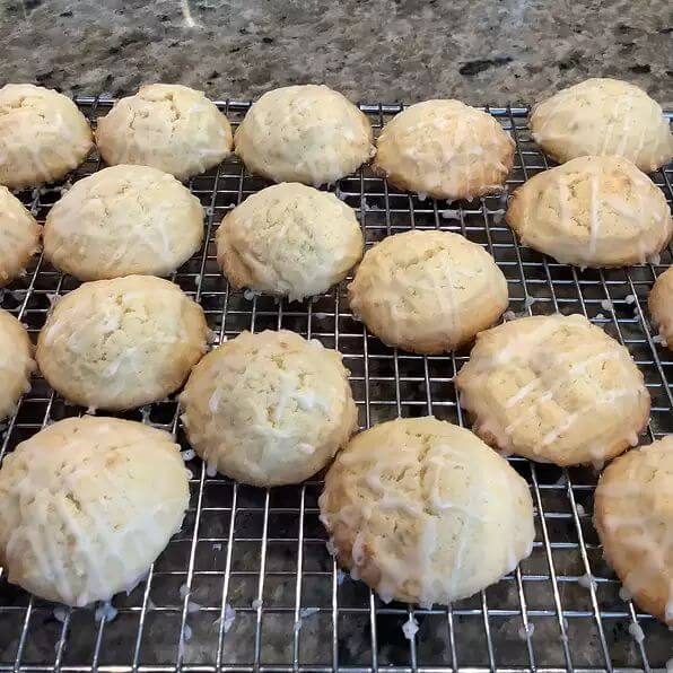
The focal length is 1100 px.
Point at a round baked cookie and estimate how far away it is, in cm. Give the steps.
Location: (426, 512)
Edges: (326, 484), (532, 541)
Size in the image = sqrt((532 - 326)^2 + (541 - 484)^2) = 214 px
Actual size: about 6.4 cm
Distance = focal length * actual size / size in the image = 1100 * 6.4 / 214 = 32.9 cm
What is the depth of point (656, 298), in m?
0.395
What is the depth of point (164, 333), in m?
0.376
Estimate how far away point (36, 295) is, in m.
0.409
